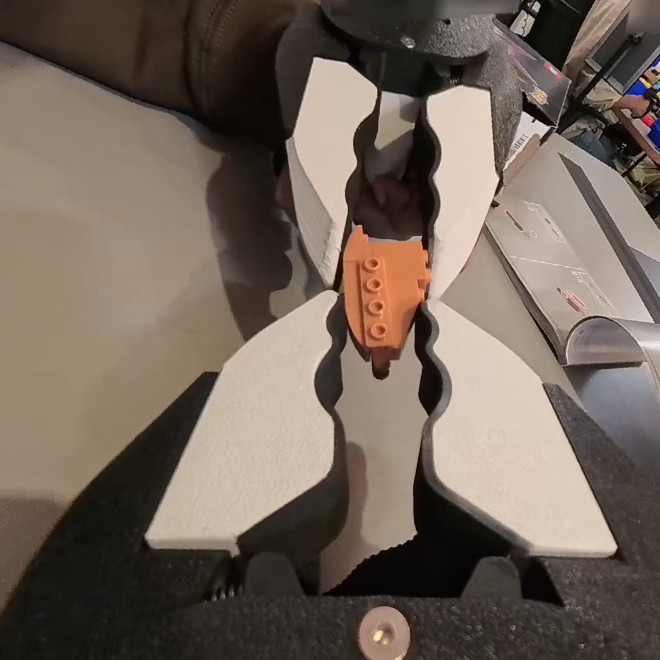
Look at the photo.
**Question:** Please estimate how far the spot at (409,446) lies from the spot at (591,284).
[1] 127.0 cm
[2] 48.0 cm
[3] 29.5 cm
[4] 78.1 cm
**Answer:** [3] 29.5 cm

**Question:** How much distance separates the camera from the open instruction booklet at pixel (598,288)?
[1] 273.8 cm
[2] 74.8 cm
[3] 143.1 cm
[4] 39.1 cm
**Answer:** [4] 39.1 cm

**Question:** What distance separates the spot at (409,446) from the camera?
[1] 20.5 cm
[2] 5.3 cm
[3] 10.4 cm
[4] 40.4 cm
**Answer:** [1] 20.5 cm

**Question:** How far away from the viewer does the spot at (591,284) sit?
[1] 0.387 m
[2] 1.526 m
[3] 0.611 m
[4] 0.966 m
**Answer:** [1] 0.387 m

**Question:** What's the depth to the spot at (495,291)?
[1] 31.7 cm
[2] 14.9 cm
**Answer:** [1] 31.7 cm

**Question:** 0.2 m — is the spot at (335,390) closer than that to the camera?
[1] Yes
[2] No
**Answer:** [1] Yes

